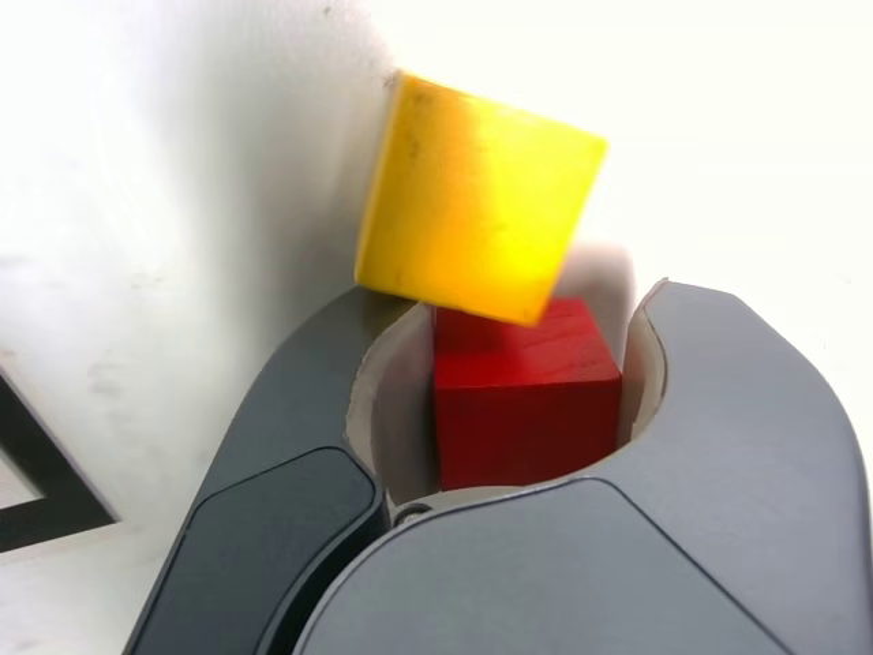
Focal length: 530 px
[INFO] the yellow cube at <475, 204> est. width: 1.6 in
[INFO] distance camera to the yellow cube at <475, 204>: 4.0 in
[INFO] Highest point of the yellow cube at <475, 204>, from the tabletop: 1.6 in
